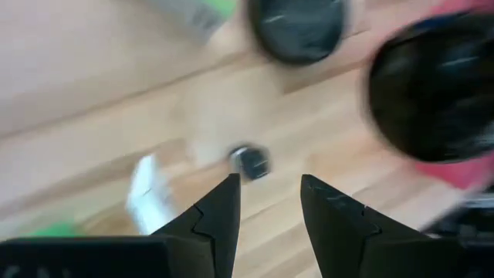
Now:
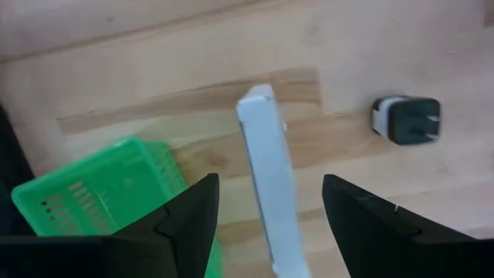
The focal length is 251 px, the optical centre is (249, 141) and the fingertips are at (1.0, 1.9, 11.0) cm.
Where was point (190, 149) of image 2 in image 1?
[94, 219]
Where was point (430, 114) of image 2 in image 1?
[259, 159]
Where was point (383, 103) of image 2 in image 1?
[235, 153]
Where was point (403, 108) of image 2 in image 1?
[246, 156]
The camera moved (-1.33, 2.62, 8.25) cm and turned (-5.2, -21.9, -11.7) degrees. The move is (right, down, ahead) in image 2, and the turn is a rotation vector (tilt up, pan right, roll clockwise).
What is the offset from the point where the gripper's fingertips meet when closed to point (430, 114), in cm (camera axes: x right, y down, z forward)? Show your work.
Same point in image 1: (259, 159)
Lens distortion: small
Corrected for the turn = (259, 159) rotated by (5.2, 21.9, 11.7) degrees = (359, 149)
Shift in x = 359 − 430 = -71 px
Pixels from centre = 359 − 249 = 110 px
Depth = (focal length × move right − pixels from centre × move ahead) / shift = (251 × (-1.33) − 110 × 8.25) / (-71) = (-333.83 − 907.5) / (-71) = -1241.33 / (-71) = 17.5 cm
Right of the camera ≈ 12.8 cm
Down from the camera ≈ -1.9 cm
From the fingertips = (right, down, depth) − fingertips = (12.8, -1.9, 17.5) − (1.0, 1.9, 11.0) = (11.8, -3.8, 6.5) cm
Is that point where the fingertips would close? no
